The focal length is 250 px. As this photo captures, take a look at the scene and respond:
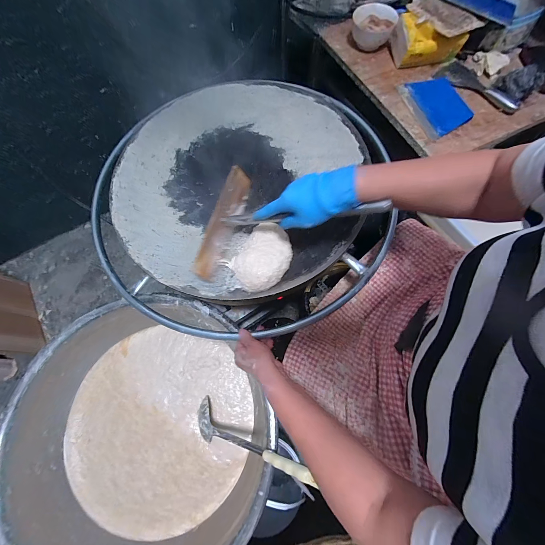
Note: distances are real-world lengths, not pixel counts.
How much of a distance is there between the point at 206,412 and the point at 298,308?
0.527m

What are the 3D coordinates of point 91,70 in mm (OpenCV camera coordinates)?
(-564, -629, 789)

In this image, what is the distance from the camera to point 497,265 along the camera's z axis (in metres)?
0.240

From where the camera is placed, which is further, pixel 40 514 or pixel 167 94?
pixel 167 94

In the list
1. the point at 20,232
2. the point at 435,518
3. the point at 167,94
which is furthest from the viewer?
the point at 20,232

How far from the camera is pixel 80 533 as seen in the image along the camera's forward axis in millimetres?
550

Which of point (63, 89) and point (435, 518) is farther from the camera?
point (63, 89)

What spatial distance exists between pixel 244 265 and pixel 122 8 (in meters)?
0.893

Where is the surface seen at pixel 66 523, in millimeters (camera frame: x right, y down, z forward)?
(-450, 548, 552)

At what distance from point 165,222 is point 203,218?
7.9 cm

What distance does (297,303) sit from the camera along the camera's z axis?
3.343ft

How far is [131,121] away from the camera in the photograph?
949mm

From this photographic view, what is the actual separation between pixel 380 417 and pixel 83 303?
116.5cm

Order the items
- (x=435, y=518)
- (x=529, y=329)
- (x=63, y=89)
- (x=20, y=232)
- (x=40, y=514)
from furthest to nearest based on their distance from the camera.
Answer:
(x=20, y=232) → (x=63, y=89) → (x=40, y=514) → (x=435, y=518) → (x=529, y=329)

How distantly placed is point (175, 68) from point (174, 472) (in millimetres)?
1308

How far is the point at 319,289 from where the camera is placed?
89.5 centimetres

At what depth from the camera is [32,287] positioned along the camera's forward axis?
1.088 metres

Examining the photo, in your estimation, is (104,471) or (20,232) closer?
(104,471)

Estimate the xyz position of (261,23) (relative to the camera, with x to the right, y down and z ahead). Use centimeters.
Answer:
(-4.2, -92.1, 93.7)

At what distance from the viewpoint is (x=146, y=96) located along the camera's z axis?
3.117 feet

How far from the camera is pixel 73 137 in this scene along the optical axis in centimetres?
88.0

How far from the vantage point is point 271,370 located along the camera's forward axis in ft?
1.321

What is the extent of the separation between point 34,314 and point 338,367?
1231mm
